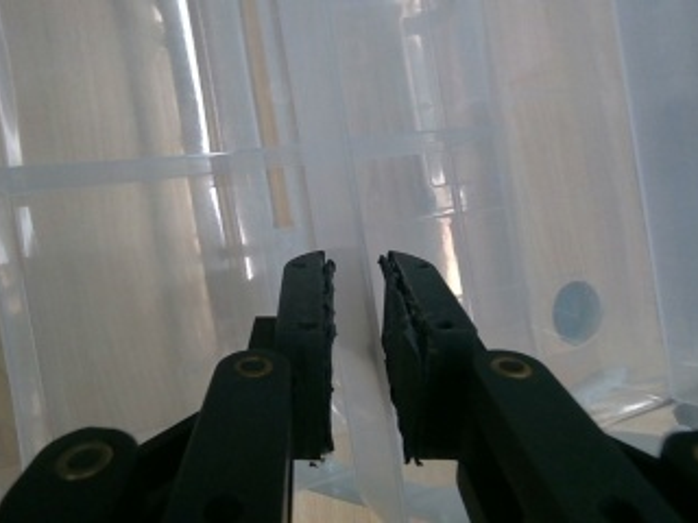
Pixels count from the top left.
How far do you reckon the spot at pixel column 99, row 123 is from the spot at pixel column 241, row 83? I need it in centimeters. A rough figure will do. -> 8
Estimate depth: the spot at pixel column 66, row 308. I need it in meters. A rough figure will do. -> 0.24
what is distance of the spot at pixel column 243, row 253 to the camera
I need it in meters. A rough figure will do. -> 0.28
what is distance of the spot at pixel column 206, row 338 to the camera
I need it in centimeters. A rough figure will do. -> 27
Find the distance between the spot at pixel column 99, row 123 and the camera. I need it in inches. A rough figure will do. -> 10
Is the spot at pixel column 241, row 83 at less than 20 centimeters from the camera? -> nope
